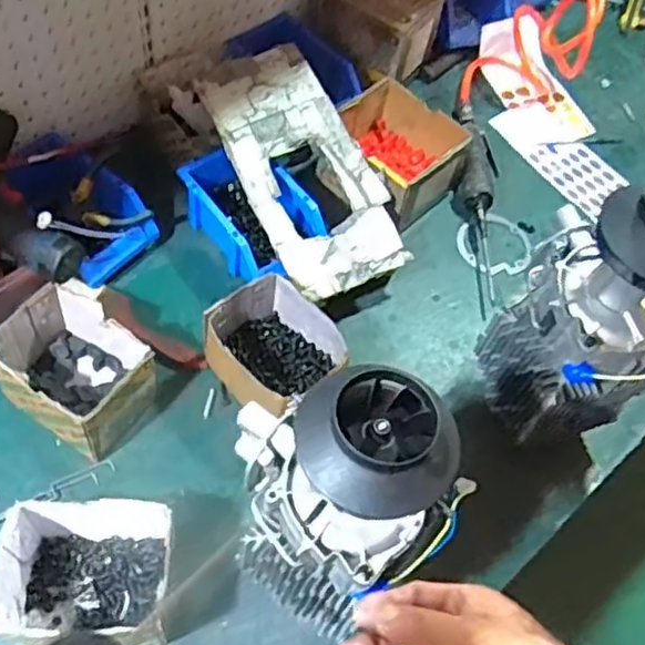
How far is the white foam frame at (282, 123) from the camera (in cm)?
88.0
